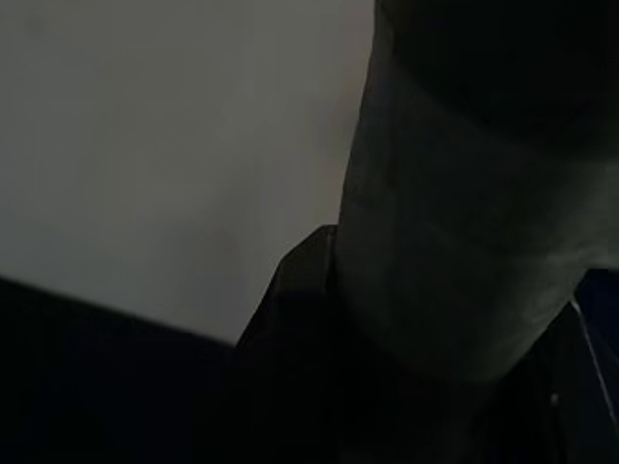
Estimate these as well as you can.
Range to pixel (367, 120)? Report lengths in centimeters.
6.0 centimeters
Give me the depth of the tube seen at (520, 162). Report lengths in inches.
2.1 inches
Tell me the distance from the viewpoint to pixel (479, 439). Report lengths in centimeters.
7.9 centimeters
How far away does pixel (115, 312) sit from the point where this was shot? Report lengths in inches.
28.3 inches
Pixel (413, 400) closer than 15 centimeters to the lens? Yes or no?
yes
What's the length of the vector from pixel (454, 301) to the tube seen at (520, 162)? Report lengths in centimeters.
1.4 centimeters
